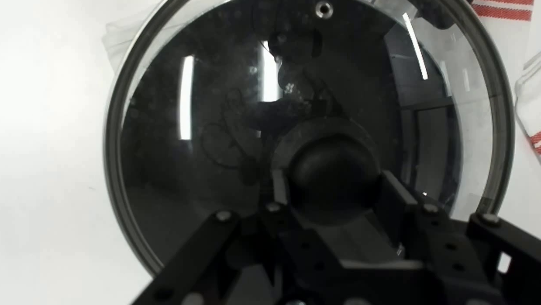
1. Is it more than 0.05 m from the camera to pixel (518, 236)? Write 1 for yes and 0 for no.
1
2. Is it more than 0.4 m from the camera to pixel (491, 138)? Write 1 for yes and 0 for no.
0
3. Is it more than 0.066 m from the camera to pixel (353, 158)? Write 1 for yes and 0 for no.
1
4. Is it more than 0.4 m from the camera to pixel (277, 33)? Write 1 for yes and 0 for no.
0
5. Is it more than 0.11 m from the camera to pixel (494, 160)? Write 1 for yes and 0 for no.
1
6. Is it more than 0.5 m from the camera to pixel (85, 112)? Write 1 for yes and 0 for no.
0
